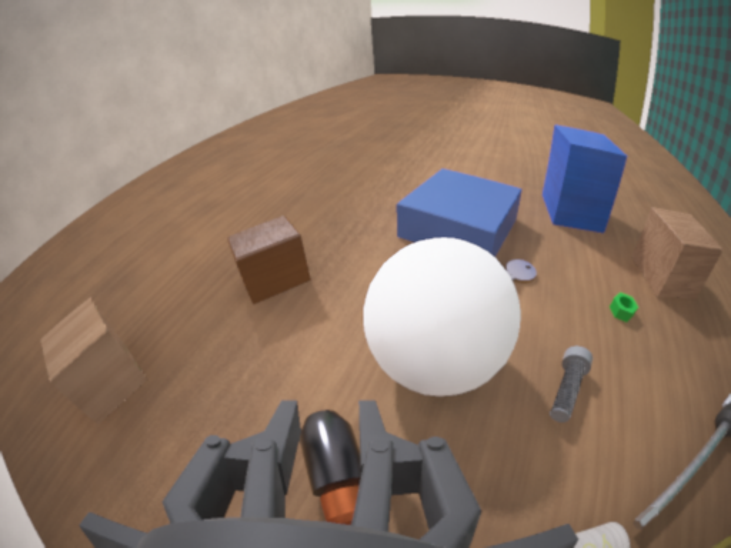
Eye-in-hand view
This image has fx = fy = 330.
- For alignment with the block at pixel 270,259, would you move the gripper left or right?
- I'm going with left.
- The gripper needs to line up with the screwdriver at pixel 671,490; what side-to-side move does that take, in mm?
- Maybe 135 millimeters right.
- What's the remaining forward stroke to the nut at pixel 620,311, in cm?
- Looks like 4.5 centimeters.
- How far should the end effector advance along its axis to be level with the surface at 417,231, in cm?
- About 12.4 centimeters, forward only.
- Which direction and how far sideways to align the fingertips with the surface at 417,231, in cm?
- Just about 5.3 centimeters right.
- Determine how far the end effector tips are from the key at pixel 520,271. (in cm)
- Looks like 14.9 centimeters.
